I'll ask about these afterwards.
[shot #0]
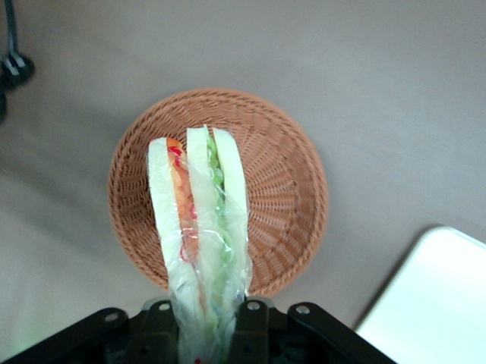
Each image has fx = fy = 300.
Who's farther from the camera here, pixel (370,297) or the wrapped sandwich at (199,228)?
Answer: pixel (370,297)
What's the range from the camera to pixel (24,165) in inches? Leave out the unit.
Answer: 18.3
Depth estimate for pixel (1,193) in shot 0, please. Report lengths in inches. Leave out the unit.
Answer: 18.9
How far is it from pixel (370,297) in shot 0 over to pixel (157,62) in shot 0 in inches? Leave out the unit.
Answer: 18.4
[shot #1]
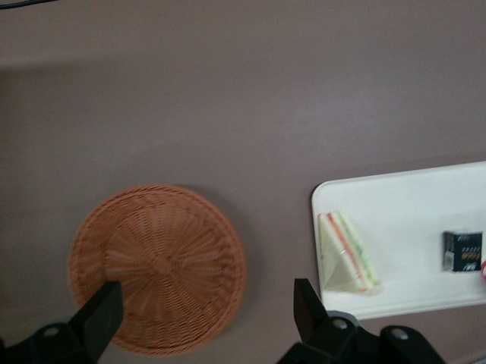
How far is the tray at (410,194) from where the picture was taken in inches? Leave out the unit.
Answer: 21.3
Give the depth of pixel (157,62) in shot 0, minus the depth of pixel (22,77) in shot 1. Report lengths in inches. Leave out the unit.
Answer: -4.3
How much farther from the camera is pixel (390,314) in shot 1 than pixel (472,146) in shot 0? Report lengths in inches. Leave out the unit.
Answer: 6.6
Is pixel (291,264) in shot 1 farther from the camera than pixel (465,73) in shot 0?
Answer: Yes
